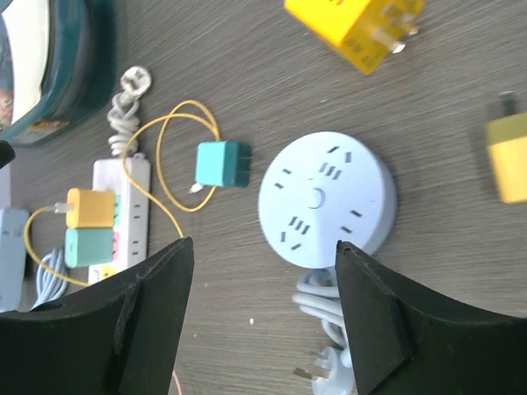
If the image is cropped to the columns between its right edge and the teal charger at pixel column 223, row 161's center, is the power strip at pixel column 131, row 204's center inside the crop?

No.

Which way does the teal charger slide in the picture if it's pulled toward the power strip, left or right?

Left.

